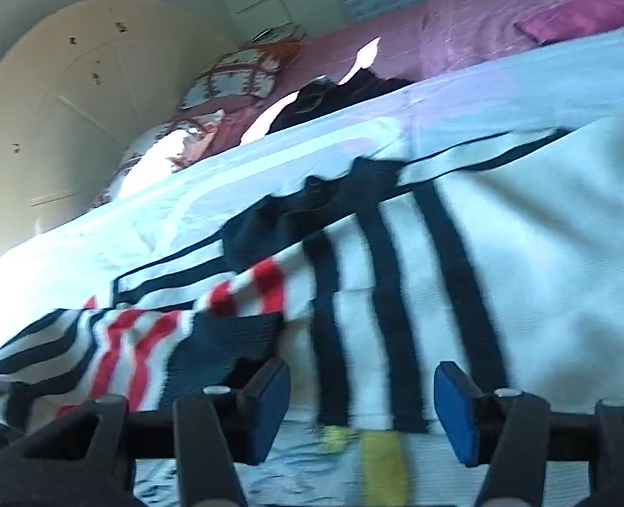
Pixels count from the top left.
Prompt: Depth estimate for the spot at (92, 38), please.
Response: Depth: 1.504 m.

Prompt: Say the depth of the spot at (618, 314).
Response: Roughly 0.165 m from the viewpoint.

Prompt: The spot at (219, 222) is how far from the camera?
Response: 0.434 m or so.

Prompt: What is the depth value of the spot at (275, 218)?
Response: It's 0.360 m away.

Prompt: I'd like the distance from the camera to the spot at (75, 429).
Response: It's about 0.081 m away.

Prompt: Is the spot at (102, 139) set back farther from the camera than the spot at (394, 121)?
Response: Yes.

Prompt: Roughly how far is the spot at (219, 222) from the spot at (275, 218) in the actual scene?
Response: Best guess: 0.093 m.

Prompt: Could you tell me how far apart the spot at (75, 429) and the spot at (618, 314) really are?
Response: The distance is about 0.184 m.

